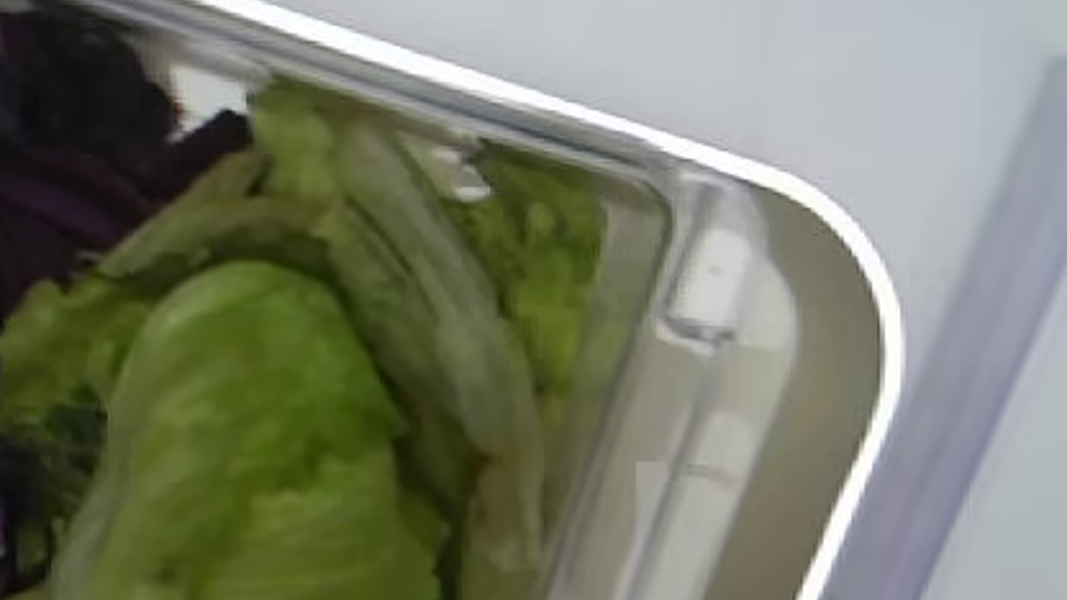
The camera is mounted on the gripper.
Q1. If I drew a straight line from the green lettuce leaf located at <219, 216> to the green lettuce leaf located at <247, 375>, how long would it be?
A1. about 3.9 cm

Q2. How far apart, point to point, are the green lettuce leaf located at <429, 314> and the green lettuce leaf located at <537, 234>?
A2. about 2.1 cm

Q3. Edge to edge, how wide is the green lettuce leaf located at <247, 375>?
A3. about 4.1 cm

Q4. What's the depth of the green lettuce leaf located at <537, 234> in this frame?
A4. about 19.9 cm

